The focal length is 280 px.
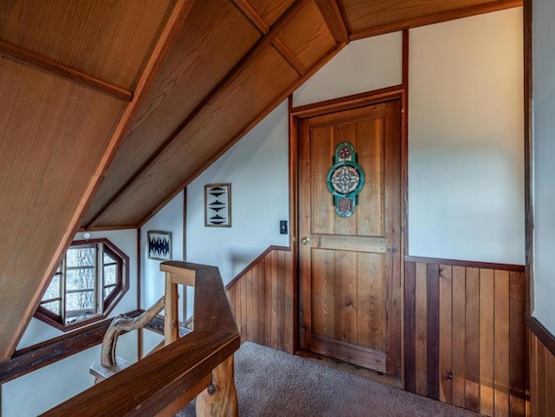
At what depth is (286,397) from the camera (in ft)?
5.75

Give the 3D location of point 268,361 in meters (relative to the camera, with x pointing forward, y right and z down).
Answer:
(2.15, -0.07, 1.16)

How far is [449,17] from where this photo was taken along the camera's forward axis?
1778mm

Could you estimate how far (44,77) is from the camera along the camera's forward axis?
117 centimetres

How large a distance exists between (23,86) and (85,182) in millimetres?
649

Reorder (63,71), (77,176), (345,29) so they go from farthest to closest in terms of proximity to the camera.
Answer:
(345,29) → (77,176) → (63,71)

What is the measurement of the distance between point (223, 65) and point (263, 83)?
0.39 metres

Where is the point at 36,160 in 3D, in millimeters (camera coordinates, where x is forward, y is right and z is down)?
(1384, -1208, -239)

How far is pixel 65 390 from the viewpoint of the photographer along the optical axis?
278 centimetres

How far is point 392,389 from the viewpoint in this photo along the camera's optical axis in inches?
73.5

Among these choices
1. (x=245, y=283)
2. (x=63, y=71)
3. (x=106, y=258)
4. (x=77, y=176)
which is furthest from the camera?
(x=106, y=258)

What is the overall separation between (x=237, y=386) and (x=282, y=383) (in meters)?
0.30

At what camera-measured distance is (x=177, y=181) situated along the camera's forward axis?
2.84m

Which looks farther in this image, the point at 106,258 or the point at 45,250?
the point at 106,258

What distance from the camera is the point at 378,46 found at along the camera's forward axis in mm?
2002

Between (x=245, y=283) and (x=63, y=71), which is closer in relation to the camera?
(x=63, y=71)

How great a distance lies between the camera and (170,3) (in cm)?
125

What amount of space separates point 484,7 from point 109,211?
332 centimetres

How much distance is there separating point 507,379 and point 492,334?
25 cm

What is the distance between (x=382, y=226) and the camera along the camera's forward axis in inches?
80.5

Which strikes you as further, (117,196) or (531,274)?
(117,196)

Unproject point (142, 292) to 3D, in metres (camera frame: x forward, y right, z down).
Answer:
(3.47, -1.67, 1.04)

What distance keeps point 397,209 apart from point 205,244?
1827 millimetres
